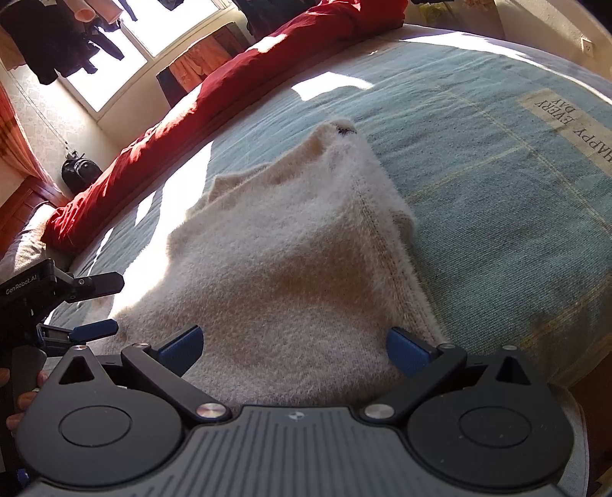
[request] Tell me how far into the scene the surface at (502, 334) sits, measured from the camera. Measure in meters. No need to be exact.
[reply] roughly 0.13 meters
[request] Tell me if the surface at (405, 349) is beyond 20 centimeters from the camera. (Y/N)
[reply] N
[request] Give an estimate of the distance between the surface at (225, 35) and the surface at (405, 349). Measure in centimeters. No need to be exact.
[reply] roughly 205 centimeters
